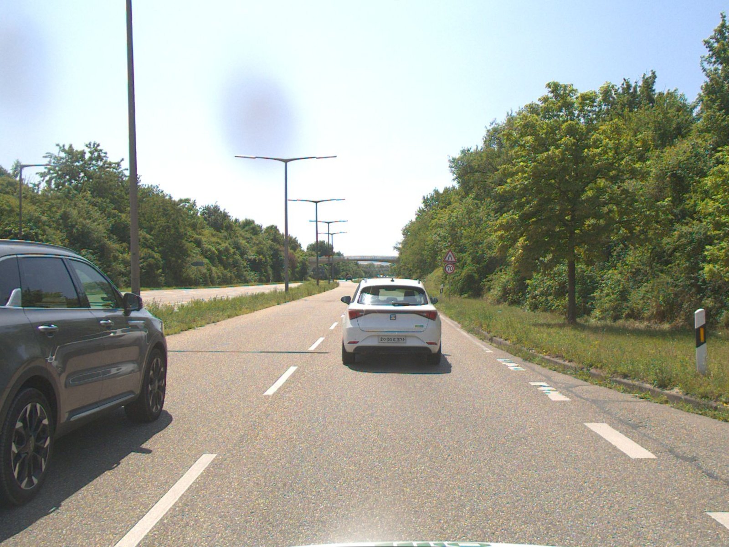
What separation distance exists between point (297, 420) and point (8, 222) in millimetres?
51209

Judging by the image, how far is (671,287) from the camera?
74.2ft

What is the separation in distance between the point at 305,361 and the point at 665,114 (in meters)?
32.9

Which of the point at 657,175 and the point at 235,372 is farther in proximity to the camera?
the point at 657,175

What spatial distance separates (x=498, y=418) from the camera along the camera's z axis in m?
8.05

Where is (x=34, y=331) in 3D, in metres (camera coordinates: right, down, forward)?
(-2.24, 0.37, 5.10)

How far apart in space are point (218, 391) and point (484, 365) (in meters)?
4.90

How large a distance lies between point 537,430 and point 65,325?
4.53 m

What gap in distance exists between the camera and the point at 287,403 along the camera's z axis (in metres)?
8.86

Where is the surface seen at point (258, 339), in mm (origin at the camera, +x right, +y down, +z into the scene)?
(-2569, 1518, 17926)

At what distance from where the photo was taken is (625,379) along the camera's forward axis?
10337 millimetres

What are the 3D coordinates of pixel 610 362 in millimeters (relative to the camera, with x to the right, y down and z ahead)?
(3759, 1298, 11091)

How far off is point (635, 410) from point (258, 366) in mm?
6389

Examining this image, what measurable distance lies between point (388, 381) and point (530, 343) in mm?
4860

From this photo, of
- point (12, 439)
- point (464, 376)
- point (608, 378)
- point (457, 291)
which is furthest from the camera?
point (457, 291)

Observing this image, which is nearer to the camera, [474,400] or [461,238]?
[474,400]

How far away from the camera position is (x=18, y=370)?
4816mm

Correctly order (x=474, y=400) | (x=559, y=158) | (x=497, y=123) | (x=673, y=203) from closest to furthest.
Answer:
(x=474, y=400) < (x=559, y=158) < (x=673, y=203) < (x=497, y=123)

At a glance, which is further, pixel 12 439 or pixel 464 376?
pixel 464 376

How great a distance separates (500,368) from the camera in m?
12.4

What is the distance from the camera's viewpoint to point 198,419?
7.89m

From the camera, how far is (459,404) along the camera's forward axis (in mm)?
8949

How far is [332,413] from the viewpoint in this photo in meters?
8.32
